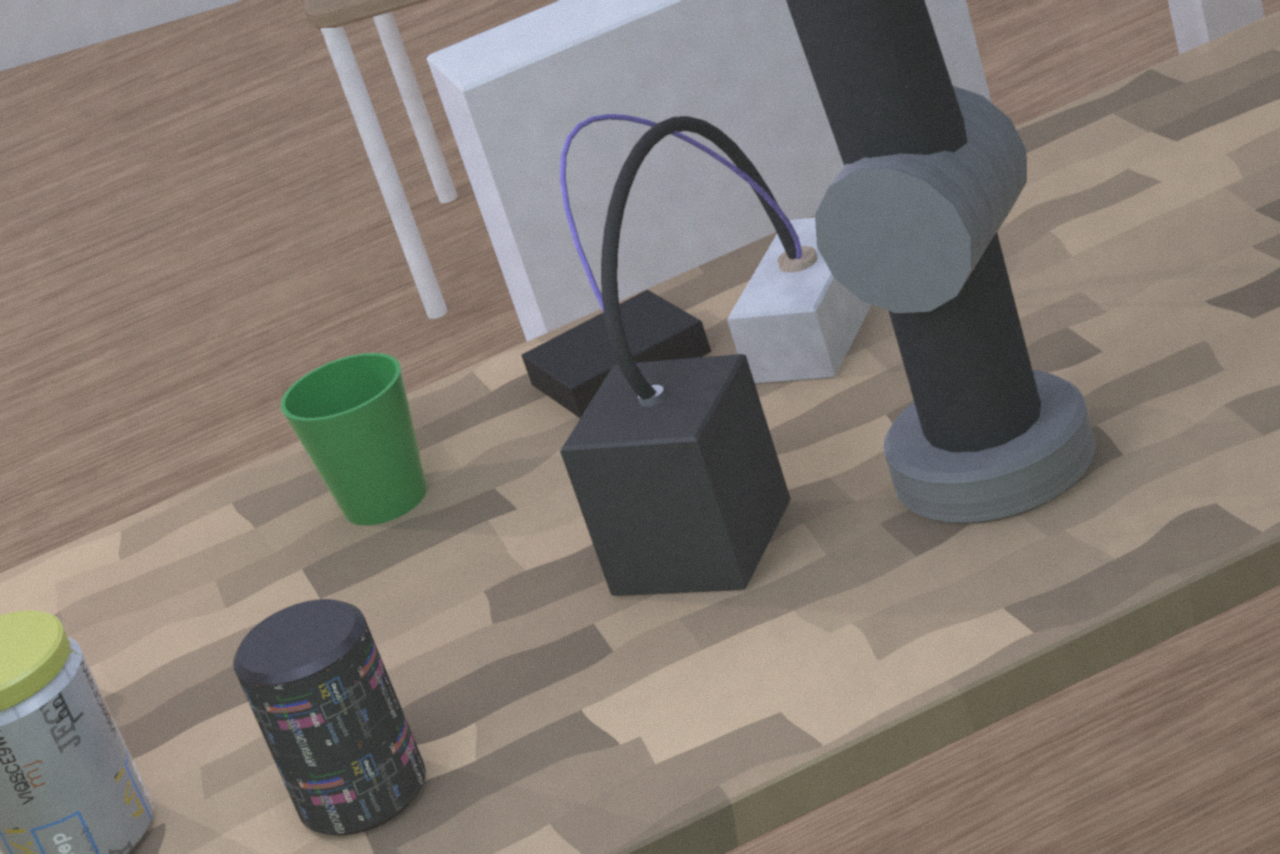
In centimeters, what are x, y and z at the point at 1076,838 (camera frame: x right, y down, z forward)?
(38.3, 36.1, 244.2)

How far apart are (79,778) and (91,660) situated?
0.245m

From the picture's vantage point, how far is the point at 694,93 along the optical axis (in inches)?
117.46

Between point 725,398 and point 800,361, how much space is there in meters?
0.205

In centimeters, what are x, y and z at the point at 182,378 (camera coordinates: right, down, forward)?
(-62.8, -6.7, 382.1)

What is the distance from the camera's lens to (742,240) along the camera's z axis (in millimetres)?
3070

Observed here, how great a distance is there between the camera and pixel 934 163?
4.896 ft

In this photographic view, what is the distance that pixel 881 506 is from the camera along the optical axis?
163.2 centimetres

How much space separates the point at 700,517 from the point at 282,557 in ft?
1.121

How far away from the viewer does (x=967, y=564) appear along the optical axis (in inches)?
61.14

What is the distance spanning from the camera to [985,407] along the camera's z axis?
5.154 feet

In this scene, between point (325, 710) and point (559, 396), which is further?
point (559, 396)

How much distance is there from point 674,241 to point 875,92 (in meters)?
1.564

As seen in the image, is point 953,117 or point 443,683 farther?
point 443,683

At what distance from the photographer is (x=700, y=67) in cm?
297.5

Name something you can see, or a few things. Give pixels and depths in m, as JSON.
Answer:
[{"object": "can", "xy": [330, 716], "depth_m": 1.460}]

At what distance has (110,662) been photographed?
68.41 inches

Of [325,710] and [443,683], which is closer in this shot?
[325,710]
